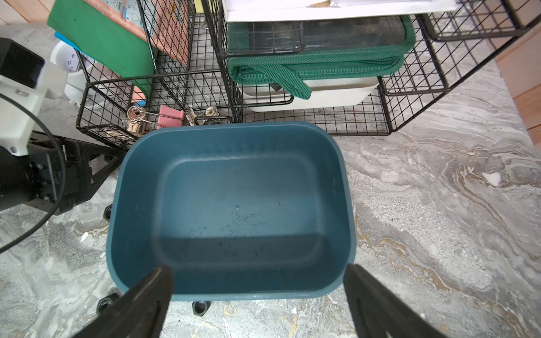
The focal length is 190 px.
Q: Distance from the end of the fingers to the dark teal storage box @ (232, 206), please. [centimetres]
A: roughly 17.1cm
